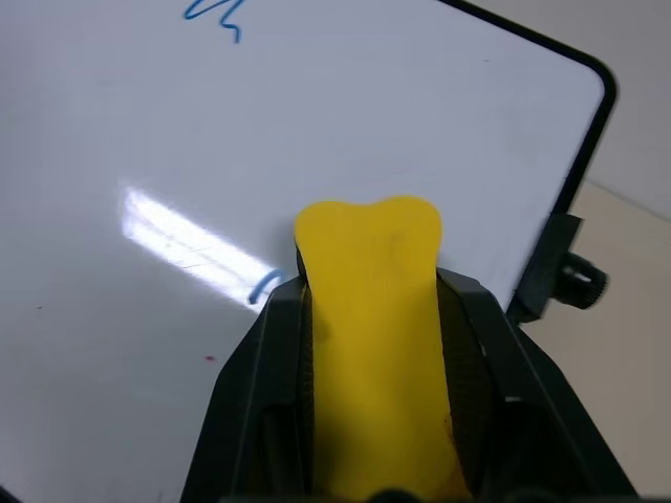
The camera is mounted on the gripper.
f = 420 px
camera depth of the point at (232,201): 11.6 centimetres
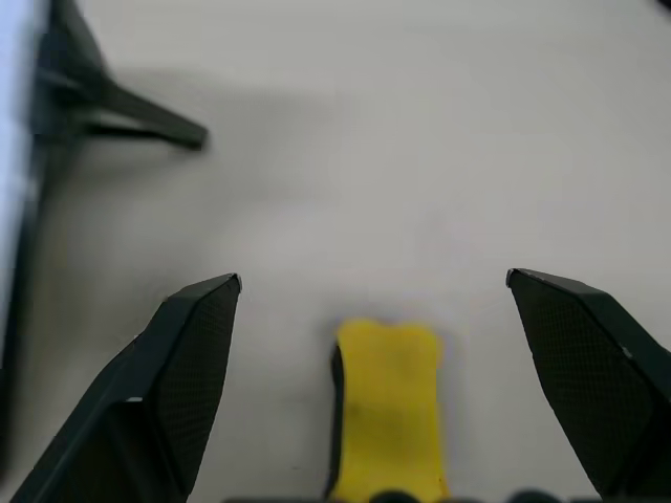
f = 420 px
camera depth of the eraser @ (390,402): 13.4 centimetres
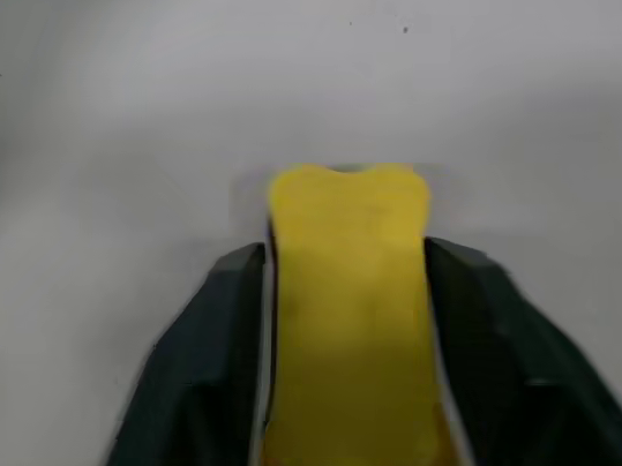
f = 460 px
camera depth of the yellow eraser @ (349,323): 9.0 centimetres
